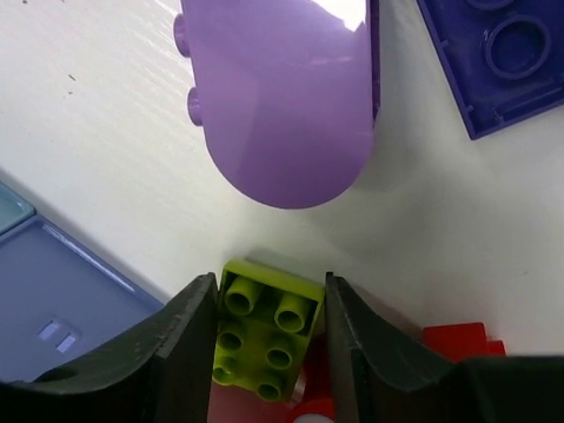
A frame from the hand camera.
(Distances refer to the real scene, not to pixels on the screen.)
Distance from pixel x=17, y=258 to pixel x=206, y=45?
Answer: about 10.5 cm
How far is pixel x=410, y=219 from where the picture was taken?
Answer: about 13.6 cm
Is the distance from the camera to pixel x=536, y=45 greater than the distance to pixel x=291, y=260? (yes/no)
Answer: no
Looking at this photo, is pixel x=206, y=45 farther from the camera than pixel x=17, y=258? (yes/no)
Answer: no
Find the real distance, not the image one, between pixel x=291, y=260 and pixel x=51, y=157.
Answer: about 8.9 cm
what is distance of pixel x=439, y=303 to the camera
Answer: about 14.5 cm
